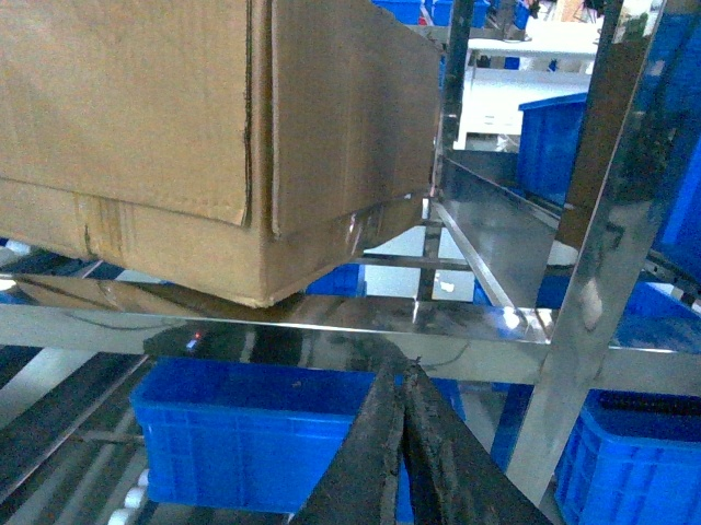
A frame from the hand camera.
Prompt: In terms of depth, which comes first from the camera: the crate seen at 635,471 or the box seen at 220,131?
Options: the crate | the box
Response: the box

Prompt: I'd like to know which is nearer the camera: the surface at 319,85 or the surface at 172,302.
Options: the surface at 319,85 | the surface at 172,302
Response: the surface at 319,85

Prompt: distance camera the surface at 397,443
Options: 0.04 metres | 0.08 metres
Response: 0.08 metres

Prompt: distance from the box seen at 220,131 to the crate seen at 635,471?
Options: 0.21 metres | 0.12 metres | 0.36 metres | 0.62 metres
Response: 0.62 metres

Prompt: Measure the surface at 317,223 to the surface at 647,350, straight line.
Options: 0.06 metres | 0.23 metres | 0.44 metres | 0.12 metres
Response: 0.23 metres

Prompt: Which one is more distant from the lens: the surface at 43,42 or the surface at 390,199?
Options: the surface at 390,199 | the surface at 43,42
Response: the surface at 390,199

Prompt: depth from camera for the surface at 317,223
Options: 0.70 metres | 0.30 metres | 1.07 metres | 0.46 metres
Response: 0.30 metres

